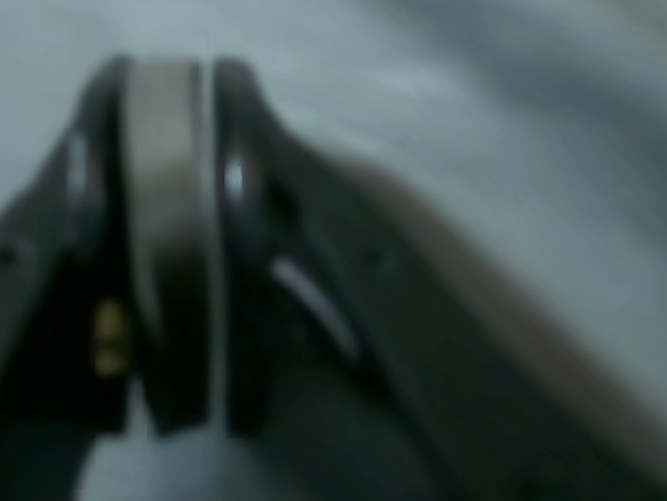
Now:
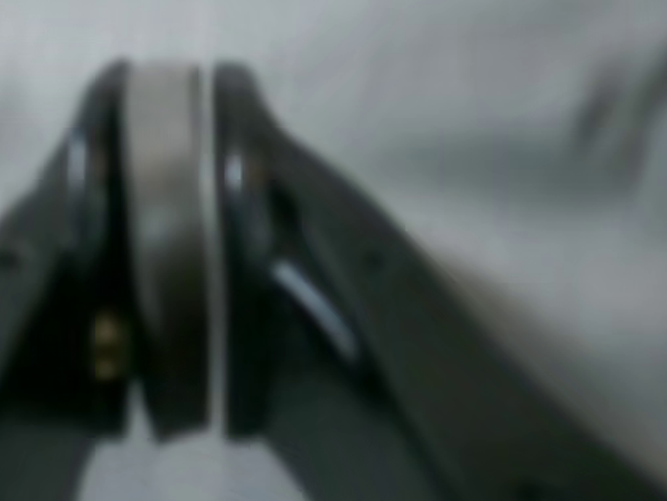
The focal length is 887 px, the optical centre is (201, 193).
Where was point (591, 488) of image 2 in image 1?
on the gripper
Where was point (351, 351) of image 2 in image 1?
on the gripper
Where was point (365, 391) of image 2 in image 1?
on the gripper
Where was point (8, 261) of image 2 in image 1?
on the gripper
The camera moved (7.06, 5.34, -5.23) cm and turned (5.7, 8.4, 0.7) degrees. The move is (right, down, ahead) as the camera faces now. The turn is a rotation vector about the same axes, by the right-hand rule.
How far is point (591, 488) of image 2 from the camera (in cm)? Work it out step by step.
Same point in image 1: it moves with the camera, so can't triangulate
Estimated depth ≈ 5.8 cm
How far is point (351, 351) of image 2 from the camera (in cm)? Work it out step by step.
Same point in image 1: it moves with the camera, so can't triangulate
Estimated depth ≈ 7.4 cm
